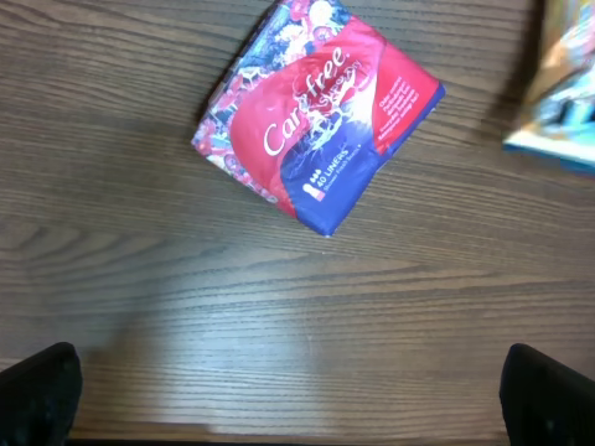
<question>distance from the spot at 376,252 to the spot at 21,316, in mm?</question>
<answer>304 mm</answer>
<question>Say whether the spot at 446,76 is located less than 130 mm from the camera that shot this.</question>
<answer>No</answer>
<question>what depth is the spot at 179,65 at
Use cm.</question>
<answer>28.9 cm</answer>
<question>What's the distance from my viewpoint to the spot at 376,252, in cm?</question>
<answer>35.7 cm</answer>
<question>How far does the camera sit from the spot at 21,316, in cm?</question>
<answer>32.4 cm</answer>
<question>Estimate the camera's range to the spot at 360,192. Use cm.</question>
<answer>28.0 cm</answer>
